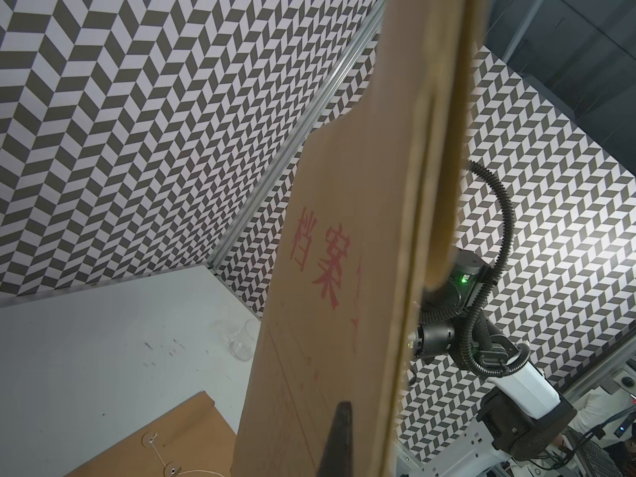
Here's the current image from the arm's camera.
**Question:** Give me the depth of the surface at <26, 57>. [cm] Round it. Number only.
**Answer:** 32

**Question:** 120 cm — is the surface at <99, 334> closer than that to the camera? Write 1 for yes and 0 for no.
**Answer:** 1

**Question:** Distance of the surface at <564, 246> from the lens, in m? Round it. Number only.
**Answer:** 0.62

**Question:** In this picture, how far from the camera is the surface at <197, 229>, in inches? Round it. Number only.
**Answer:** 29

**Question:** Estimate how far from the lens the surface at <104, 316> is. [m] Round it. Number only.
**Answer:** 0.54

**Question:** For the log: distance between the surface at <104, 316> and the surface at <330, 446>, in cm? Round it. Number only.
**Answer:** 64

